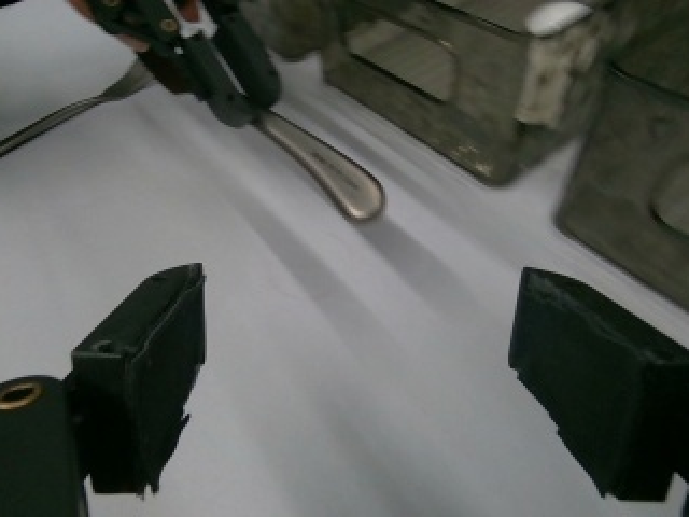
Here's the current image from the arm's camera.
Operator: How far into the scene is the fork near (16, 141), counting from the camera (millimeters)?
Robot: 295
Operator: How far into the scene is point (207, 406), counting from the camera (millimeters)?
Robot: 178
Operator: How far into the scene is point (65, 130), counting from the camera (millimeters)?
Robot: 300
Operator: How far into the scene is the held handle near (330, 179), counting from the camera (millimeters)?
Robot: 175
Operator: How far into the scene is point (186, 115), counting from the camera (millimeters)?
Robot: 298
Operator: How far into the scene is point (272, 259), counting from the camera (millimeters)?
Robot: 220
